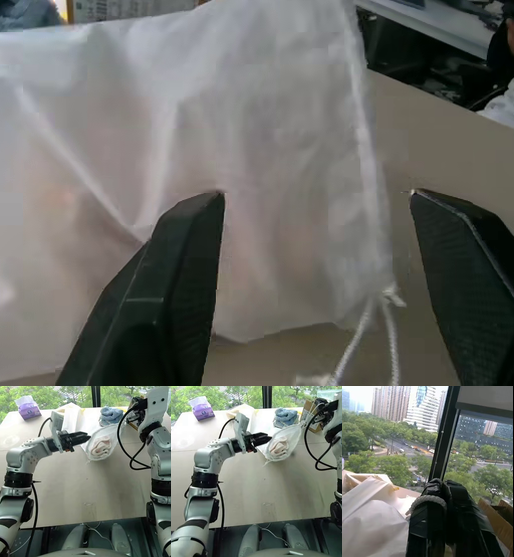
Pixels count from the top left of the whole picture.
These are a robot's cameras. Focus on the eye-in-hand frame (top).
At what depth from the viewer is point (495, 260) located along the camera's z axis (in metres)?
0.064

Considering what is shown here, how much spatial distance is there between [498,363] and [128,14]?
435mm

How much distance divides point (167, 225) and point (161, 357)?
25 mm

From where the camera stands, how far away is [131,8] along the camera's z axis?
399 mm

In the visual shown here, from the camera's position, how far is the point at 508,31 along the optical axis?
0.847m

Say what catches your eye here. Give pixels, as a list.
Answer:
- fabric (259, 155)

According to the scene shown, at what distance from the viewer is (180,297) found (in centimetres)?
6.6

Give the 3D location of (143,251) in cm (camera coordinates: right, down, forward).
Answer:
(-2.0, 1.0, 7.2)

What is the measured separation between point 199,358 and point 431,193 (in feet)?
0.214

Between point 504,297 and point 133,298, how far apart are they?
58 millimetres

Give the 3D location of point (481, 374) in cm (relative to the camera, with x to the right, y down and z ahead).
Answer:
(3.9, 3.2, 6.7)

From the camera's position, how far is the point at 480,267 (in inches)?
2.65

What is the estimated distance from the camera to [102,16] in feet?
1.328

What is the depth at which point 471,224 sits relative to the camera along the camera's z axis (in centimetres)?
7.3

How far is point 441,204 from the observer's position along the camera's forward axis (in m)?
0.087
